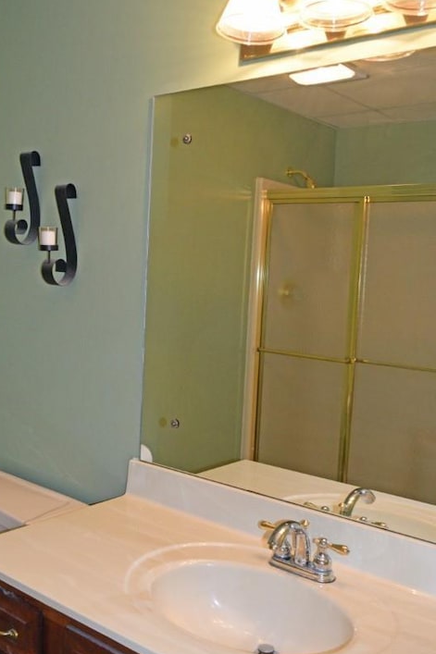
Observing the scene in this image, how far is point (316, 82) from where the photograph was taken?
1.44 m

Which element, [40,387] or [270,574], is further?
[40,387]

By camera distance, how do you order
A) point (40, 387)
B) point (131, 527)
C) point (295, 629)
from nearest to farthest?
point (295, 629)
point (131, 527)
point (40, 387)

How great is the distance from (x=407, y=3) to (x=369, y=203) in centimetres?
38

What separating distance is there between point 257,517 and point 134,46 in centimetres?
123

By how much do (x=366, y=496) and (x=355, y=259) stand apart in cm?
49

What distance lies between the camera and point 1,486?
202 centimetres

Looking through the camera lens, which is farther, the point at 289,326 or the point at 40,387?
the point at 40,387

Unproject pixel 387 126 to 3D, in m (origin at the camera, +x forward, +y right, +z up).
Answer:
(1.37, 0.34, 0.41)

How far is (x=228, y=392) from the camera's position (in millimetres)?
1645

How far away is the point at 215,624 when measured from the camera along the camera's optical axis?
132 cm

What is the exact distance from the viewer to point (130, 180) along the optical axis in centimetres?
177

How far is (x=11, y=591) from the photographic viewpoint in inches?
51.6

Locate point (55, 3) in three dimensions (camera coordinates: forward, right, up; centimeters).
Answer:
(195, -48, 95)

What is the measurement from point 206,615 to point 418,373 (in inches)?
25.2

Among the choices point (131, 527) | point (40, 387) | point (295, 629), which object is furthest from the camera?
point (40, 387)

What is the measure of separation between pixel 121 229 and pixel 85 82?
0.45m

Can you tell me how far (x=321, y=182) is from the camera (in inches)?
57.3

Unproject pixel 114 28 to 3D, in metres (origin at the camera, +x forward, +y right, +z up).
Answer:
(1.80, -0.28, 0.81)

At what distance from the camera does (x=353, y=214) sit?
1.42 m

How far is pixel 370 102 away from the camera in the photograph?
4.52 ft

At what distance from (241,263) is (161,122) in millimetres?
441

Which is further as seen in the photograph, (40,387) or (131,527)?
(40,387)
